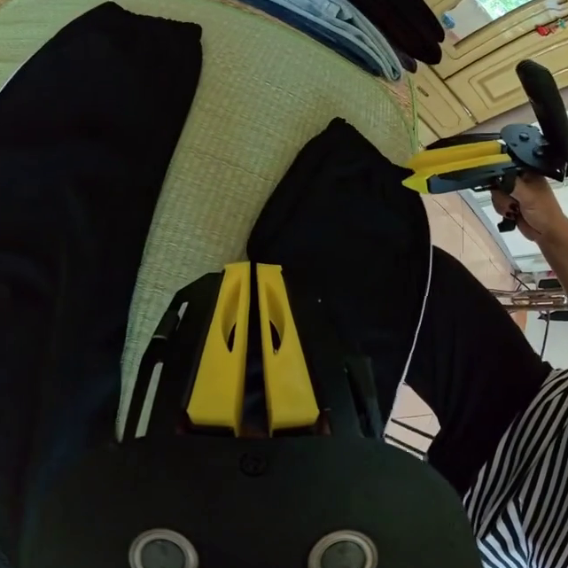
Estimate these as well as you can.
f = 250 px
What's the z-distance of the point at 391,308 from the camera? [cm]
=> 28.6
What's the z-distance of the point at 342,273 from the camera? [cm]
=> 25.6
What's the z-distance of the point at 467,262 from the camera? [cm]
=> 188.2
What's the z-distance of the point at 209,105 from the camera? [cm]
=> 23.3
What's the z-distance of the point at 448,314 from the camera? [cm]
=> 33.0
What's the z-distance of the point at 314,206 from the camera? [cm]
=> 24.4
